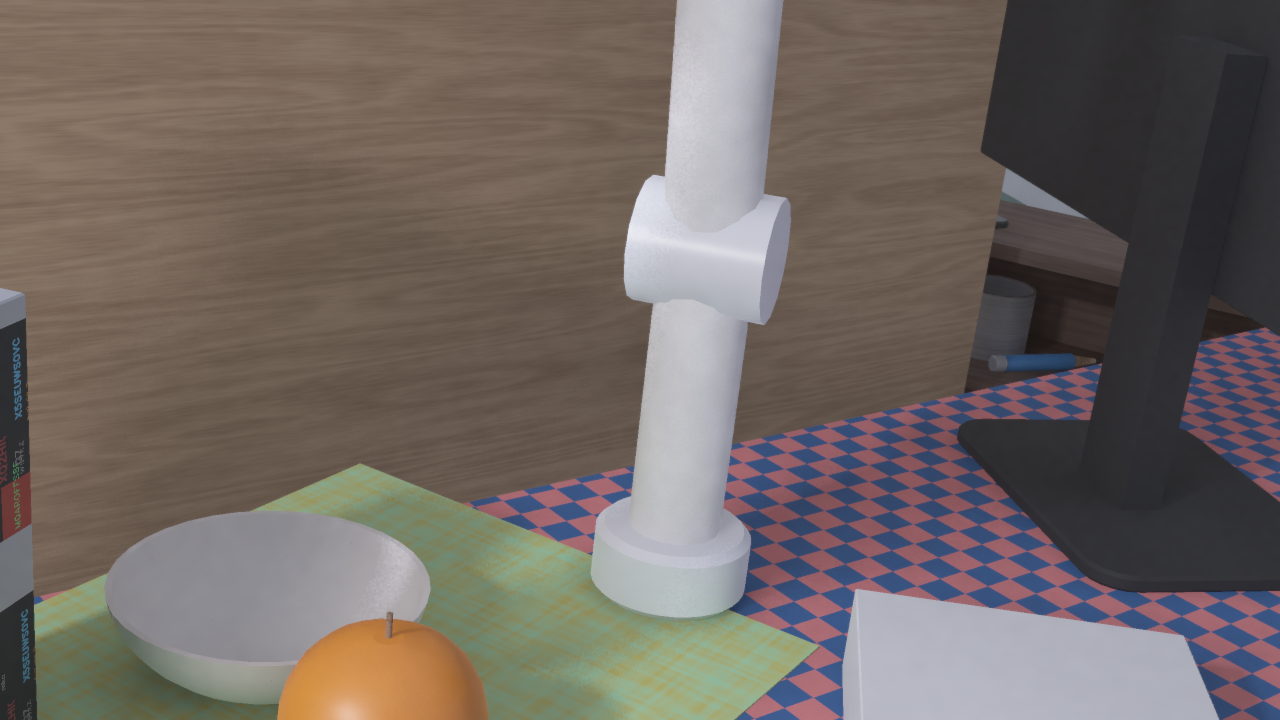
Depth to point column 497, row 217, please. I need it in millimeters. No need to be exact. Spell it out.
One thousand two hundred sixty-two millimetres.
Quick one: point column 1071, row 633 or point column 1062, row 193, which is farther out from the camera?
Point column 1062, row 193.
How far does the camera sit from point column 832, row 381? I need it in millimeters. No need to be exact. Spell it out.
One thousand five hundred seventy-one millimetres.
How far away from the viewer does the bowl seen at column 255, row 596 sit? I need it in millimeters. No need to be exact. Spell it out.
Seven hundred sixty-two millimetres.
